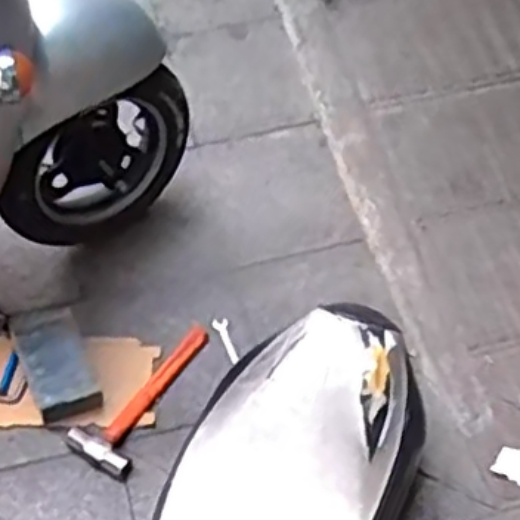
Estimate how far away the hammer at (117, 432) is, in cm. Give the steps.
Edges: (198, 325), (107, 475)
Actual size across the view: about 31.0 cm
Size in pixels = sqrt((198 - 107)^2 + (475 - 325)^2) = 175 px
Focal length: about 890 px
Distance from the camera = focal length * actual size / size in pixels = 890 * 31.0 / 175 = 157.7 cm
